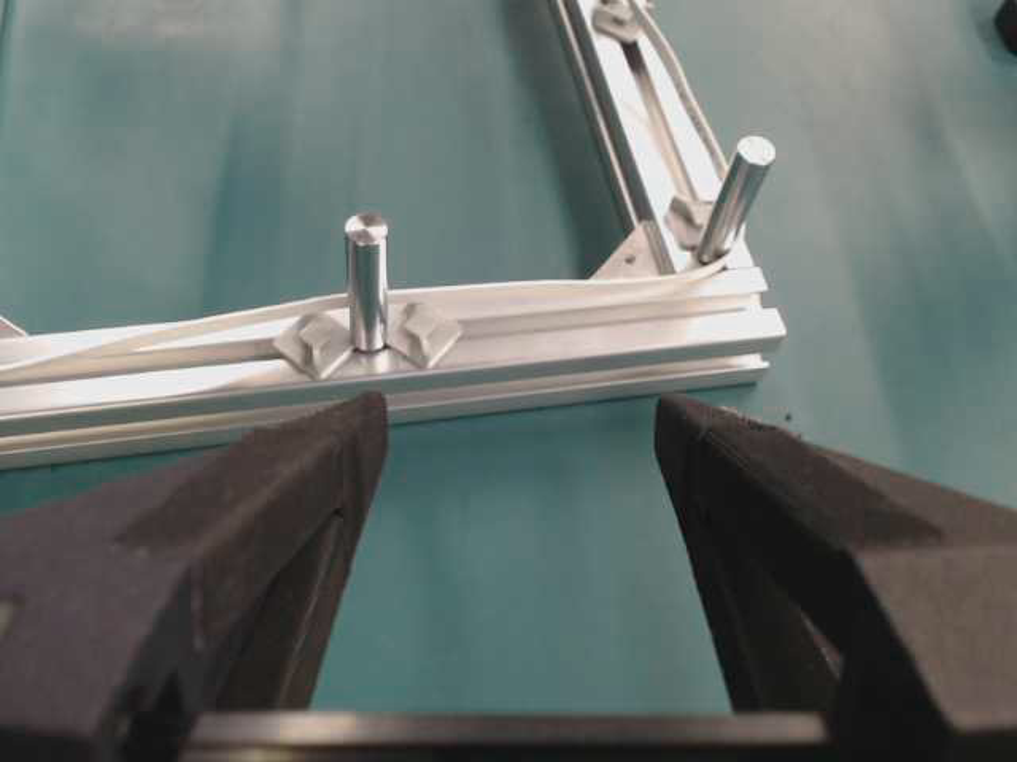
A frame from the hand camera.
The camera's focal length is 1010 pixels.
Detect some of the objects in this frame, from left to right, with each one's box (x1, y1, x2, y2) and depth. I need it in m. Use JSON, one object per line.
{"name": "aluminum extrusion frame", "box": [0, 0, 785, 468], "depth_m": 0.343}
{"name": "metal cylindrical peg", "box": [345, 213, 388, 352], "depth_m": 0.277}
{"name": "metal cylindrical peg", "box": [696, 137, 775, 264], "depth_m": 0.310}

